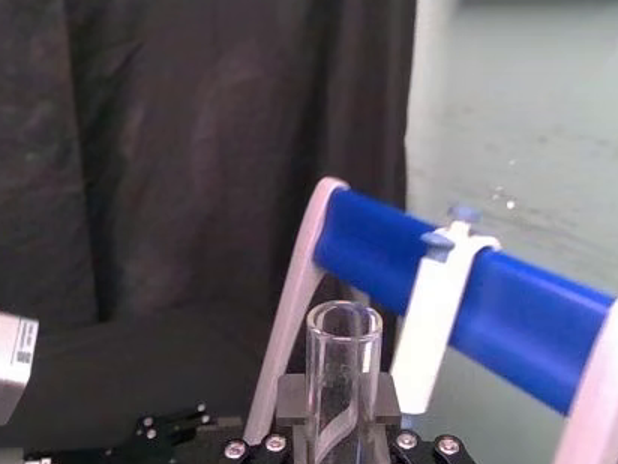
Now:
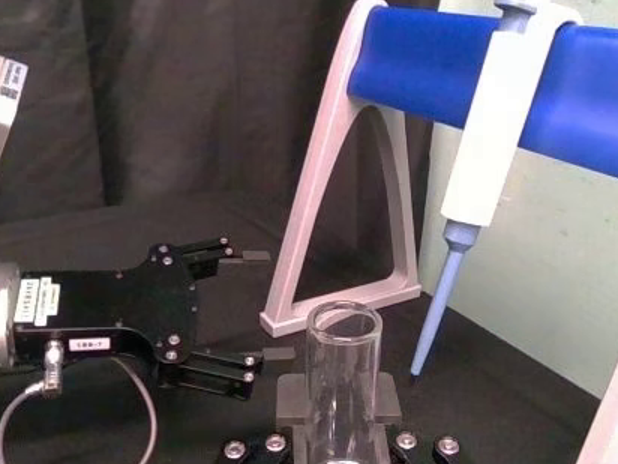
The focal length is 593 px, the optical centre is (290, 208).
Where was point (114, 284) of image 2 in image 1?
[105, 462]
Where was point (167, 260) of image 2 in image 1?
[151, 433]
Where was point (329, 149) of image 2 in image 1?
[297, 308]
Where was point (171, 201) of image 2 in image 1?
[160, 316]
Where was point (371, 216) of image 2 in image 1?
hidden
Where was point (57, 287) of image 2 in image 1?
out of view
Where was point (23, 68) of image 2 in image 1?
[34, 325]
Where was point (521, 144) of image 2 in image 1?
[450, 344]
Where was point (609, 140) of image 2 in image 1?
[516, 356]
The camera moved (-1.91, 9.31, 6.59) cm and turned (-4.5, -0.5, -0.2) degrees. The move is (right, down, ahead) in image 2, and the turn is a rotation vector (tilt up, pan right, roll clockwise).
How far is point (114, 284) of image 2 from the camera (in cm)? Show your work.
Match in image 1: (105, 462)
Lens distortion: small
With the camera's turn undone = (105, 462) rotated by (4.5, 0.5, 0.2) degrees = (115, 407)
Parallax in y = 407 - 284 = 123 px
Pixels from centre = 407 - 208 = 199 px
Depth = (focal length * move down - pixels from centre * move ahead) / parallax = (593 * 9.31 - 199 * 6.59) / 123 = (5520.83 - 1311.41) / 123 = 4209.42 / 123 = 34.2 cm
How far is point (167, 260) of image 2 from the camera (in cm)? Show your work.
Match in image 1: (151, 433)
Lens distortion: small
With the camera's turn undone = (151, 433) rotated by (4.5, 0.5, 0.2) degrees = (159, 380)
Parallax in y = 380 - 260 = 120 px
Pixels from centre = 380 - 208 = 172 px
Depth = (focal length * move down - pixels from centre * move ahead) / parallax = (593 * 9.31 - 172 * 6.59) / 120 = (5520.83 - 1133.48) / 120 = 4387.35 / 120 = 36.6 cm
